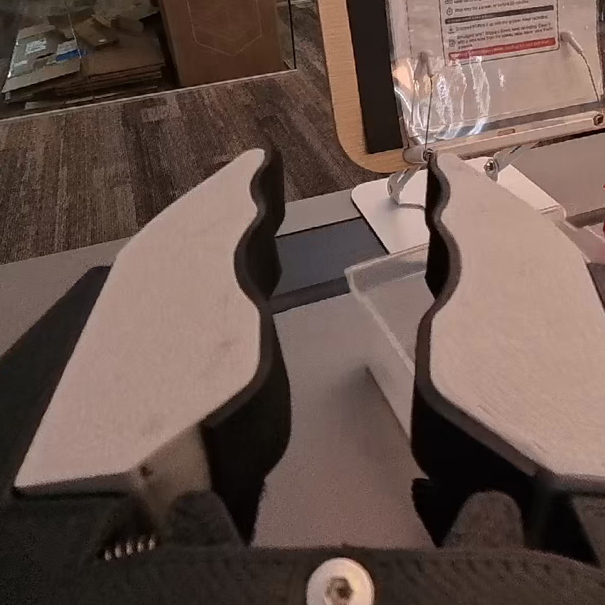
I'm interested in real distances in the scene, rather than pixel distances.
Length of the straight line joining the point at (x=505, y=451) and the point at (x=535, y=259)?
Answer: 3.6 centimetres
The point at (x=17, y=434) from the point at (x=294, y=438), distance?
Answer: 40.5 centimetres
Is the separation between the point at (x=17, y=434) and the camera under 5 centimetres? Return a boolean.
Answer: false
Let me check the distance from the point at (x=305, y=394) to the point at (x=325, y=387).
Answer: 1.7 centimetres
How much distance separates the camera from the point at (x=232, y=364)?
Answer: 8.0 centimetres
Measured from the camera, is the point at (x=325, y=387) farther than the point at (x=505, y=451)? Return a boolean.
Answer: true
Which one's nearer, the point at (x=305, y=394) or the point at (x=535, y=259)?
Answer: the point at (x=535, y=259)
